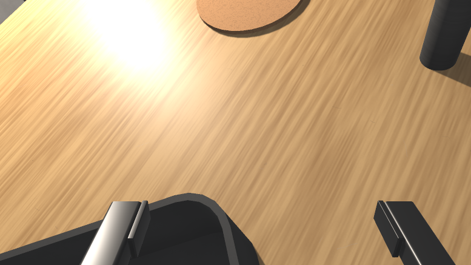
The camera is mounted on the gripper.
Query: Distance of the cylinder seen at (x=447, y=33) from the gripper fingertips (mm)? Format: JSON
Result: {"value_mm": 160}
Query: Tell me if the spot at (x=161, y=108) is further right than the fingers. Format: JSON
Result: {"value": false}
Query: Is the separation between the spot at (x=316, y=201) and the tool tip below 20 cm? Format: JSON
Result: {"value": true}
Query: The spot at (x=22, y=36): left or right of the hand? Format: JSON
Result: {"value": "left"}
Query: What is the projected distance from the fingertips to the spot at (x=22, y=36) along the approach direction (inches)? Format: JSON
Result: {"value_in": 10.8}
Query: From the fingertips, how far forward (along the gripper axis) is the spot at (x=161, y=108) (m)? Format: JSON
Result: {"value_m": 0.145}
